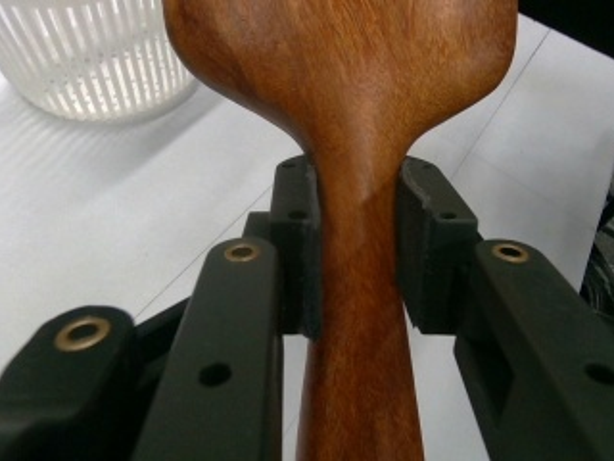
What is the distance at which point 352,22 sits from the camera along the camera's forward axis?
101 millimetres

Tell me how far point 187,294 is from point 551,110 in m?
0.34

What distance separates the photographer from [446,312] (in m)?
0.09

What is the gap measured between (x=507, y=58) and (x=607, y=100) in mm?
363

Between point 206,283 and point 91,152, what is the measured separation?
0.733 feet

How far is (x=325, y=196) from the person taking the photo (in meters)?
0.10

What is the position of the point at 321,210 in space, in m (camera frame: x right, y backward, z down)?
(0.004, -0.105, -0.005)

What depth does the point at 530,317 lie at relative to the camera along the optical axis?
61 mm

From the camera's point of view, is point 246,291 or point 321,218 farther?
point 321,218

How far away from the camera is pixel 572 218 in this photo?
0.967 ft

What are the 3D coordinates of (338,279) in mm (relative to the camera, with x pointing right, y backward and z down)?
(8, -99, 12)

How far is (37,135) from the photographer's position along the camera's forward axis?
25.6cm

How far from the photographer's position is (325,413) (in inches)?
3.67

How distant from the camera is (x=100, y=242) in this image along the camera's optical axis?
0.742 ft

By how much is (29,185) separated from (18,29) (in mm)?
80

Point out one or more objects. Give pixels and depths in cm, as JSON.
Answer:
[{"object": "table", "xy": [35, 221], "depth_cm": 22.7}, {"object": "hairbrush", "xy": [352, 116], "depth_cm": 10.5}]

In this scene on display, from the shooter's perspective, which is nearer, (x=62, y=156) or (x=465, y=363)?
(x=465, y=363)

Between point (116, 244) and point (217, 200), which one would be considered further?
point (217, 200)
